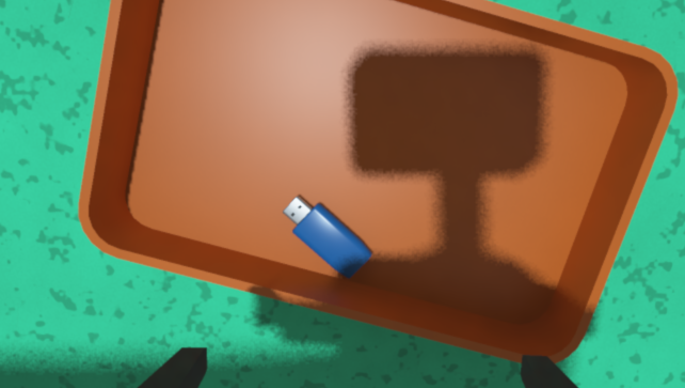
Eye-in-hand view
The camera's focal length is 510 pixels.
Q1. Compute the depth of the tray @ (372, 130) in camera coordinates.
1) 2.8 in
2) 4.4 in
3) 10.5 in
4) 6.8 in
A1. 4

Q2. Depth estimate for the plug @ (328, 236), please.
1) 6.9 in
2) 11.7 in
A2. 1

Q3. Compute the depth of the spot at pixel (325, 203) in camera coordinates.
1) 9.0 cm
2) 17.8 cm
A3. 2

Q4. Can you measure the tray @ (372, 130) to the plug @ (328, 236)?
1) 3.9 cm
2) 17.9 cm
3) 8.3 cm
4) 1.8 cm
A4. 1

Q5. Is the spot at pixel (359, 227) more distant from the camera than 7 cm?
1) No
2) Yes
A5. 2

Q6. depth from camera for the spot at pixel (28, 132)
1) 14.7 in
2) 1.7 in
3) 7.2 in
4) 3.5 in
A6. 3

